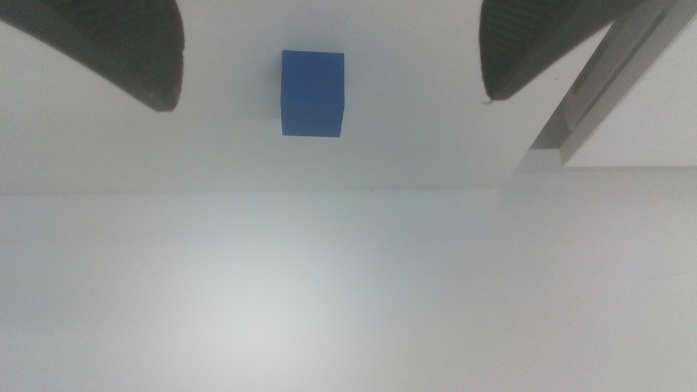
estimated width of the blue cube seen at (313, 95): 5.0 cm
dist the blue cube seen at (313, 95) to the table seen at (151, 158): 26.9 cm
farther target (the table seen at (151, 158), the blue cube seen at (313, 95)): the table
